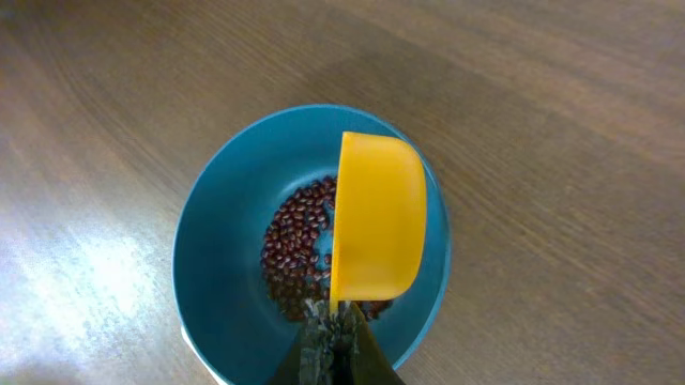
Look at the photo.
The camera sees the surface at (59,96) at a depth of 18.5 inches.
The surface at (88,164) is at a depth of 16.3 inches.
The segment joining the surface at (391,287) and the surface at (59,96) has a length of 22.3 inches.
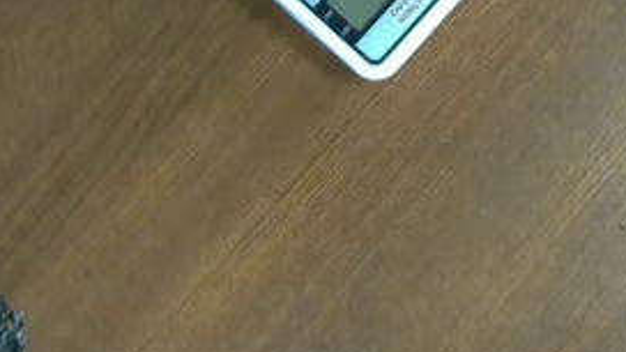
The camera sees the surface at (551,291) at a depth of 13.1 inches.
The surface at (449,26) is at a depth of 13.4 inches.
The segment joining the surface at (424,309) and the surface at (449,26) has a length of 5.1 inches.
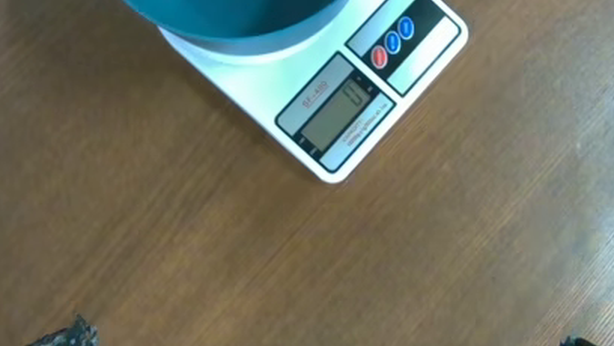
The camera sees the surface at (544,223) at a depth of 13.2 inches.
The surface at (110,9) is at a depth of 15.0 inches.
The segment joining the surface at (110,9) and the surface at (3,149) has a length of 5.1 inches.
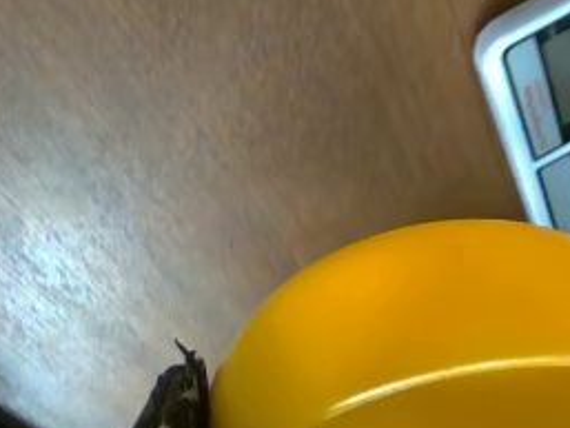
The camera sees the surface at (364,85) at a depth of 11.2 inches.
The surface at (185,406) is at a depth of 3.2 inches.
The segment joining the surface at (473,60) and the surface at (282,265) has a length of 4.7 inches.
